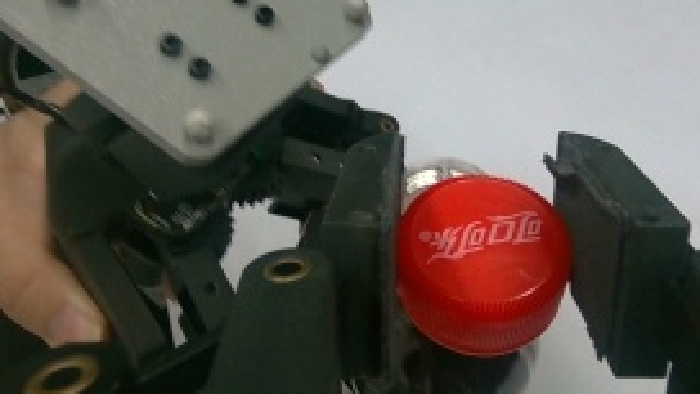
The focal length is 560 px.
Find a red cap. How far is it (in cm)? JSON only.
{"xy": [485, 261], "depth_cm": 8.7}
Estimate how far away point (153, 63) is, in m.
0.109
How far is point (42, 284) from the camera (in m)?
0.144
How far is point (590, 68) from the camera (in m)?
0.447
